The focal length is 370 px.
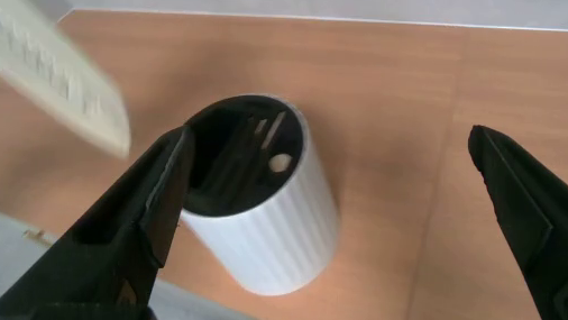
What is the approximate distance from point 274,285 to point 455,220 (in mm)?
227

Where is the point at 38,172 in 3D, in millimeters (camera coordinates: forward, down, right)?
(694, 21, -441)

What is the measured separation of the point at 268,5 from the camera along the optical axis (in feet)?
2.520

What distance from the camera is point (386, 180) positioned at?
0.492 m

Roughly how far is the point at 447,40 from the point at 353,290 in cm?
46.2

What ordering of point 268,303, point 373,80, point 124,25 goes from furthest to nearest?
point 124,25 → point 373,80 → point 268,303

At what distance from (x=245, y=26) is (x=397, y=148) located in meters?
0.481

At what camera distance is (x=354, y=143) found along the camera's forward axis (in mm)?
544

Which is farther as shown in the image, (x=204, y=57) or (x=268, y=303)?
(x=204, y=57)

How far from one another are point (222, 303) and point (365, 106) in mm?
353

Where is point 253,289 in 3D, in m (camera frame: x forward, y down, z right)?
(0.436, 0.149, -0.035)

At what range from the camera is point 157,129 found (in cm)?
66.3

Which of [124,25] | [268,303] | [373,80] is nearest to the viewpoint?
[268,303]

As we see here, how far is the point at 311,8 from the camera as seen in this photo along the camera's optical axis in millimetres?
732

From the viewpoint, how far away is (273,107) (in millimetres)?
384

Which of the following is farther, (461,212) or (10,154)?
(10,154)

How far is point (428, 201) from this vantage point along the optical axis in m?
0.459

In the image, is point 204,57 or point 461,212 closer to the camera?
point 461,212

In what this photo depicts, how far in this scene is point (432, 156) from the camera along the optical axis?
495mm

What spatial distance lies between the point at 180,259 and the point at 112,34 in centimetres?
70.9

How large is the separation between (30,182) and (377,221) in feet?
1.994

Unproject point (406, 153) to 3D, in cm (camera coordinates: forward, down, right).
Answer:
(51.0, -1.0, 17.3)

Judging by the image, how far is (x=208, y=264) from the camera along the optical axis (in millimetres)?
487
